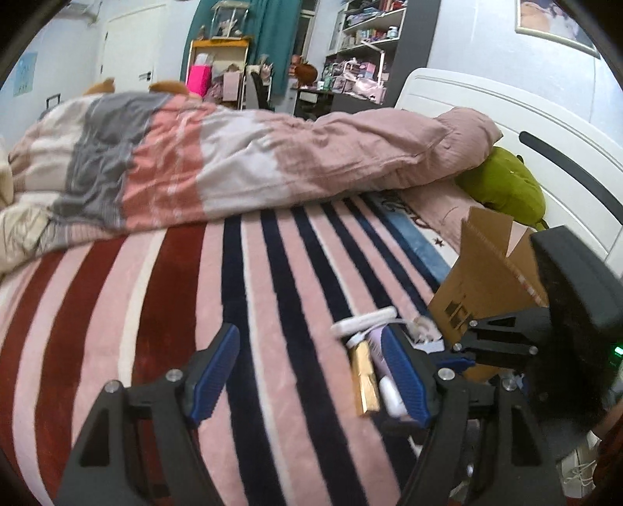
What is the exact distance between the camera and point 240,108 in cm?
193.0

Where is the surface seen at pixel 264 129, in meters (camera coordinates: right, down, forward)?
(-0.098, -0.282, 0.441)

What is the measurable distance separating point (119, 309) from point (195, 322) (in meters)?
0.11

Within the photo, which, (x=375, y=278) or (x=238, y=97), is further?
(x=238, y=97)

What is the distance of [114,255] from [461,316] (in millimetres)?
527

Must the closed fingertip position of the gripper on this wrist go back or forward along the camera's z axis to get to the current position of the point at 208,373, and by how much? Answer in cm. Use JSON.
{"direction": "back", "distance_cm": 5.6}

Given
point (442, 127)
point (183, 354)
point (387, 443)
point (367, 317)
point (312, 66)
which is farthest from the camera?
point (312, 66)

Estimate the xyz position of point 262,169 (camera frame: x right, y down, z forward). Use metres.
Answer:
(-0.091, -0.177, 0.419)

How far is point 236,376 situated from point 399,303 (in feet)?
0.82

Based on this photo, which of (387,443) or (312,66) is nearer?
(387,443)

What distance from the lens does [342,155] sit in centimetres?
46.0

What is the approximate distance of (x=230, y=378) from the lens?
0.21 metres

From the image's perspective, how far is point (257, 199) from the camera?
1.392 feet

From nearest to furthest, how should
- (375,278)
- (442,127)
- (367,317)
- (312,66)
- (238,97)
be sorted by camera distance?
(367,317) → (375,278) → (442,127) → (312,66) → (238,97)

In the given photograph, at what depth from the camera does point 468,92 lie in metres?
0.71

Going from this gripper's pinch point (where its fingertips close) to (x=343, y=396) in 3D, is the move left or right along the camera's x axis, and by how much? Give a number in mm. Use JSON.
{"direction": "right", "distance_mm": 34}

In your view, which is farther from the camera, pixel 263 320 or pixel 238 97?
pixel 238 97

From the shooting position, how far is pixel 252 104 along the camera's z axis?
1.51m

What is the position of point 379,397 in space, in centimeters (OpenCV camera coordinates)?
(7.5, 14.6, 22.2)

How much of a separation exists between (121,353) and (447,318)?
0.42 metres

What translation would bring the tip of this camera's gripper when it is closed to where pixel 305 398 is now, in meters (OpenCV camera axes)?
(-0.005, 0.101, 0.082)

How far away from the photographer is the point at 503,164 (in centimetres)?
51.4

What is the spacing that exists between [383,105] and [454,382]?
160.2cm

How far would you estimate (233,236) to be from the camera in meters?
0.39

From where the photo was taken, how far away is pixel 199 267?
1.045ft

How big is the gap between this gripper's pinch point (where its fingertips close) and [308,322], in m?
0.16

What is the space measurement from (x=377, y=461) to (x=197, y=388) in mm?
206
